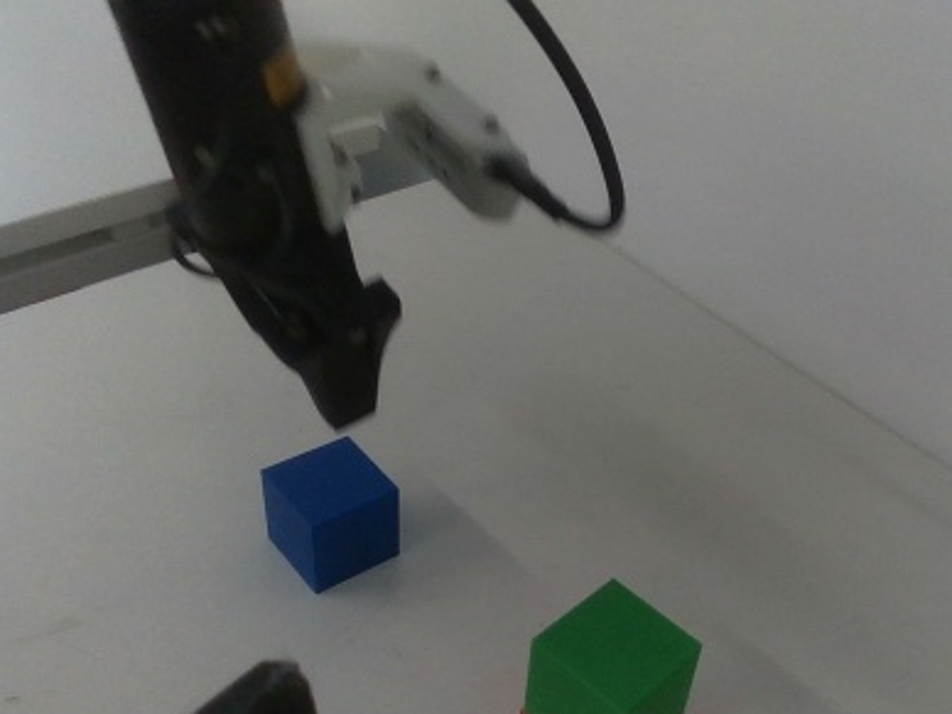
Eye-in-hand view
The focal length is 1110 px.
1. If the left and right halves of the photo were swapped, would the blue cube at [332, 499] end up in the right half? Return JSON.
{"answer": "yes"}
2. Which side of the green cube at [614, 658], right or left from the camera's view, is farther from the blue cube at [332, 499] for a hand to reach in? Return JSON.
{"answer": "right"}
